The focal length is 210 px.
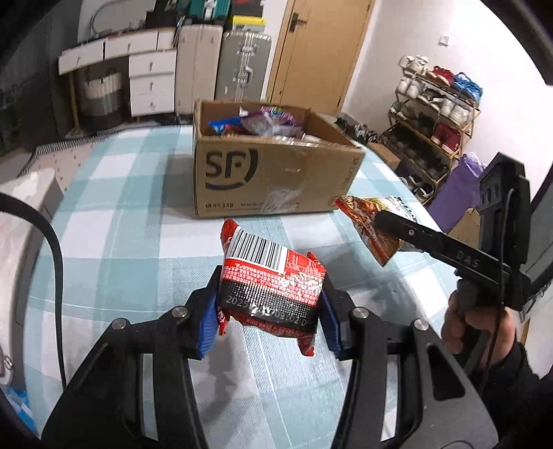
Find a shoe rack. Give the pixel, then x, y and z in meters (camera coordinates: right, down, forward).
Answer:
(432, 113), at (1.476, -0.958, 1.365)

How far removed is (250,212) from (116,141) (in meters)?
0.415

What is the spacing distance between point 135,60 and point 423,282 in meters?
2.118

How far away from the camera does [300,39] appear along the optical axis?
184.1 centimetres

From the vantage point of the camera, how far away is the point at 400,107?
5.280 ft

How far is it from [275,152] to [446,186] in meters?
1.790

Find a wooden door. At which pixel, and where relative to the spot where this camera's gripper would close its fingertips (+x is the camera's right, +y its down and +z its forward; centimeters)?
[311, 52], offset (48.7, -205.8, 187.1)

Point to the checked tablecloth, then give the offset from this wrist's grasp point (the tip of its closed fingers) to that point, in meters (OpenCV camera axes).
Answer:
[131, 221], offset (-0.209, -0.028, 0.138)

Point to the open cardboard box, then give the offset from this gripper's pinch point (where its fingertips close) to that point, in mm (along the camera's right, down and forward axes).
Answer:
[273, 173], offset (2, -92, 145)

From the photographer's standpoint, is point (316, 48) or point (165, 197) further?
point (316, 48)

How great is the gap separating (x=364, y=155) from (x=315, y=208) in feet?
0.391

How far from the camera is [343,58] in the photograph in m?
2.126

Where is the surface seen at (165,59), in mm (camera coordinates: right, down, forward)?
(-868, -1287, 1210)

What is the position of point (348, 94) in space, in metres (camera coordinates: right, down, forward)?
(1.096, -1.756, 2.539)

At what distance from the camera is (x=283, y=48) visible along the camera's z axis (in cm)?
190.2

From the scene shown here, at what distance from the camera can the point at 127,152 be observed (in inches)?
15.07

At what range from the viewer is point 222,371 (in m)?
0.168

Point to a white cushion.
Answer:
[17,242]

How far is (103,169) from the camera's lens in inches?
12.99

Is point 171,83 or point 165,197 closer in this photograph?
point 165,197

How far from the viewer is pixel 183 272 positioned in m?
0.238
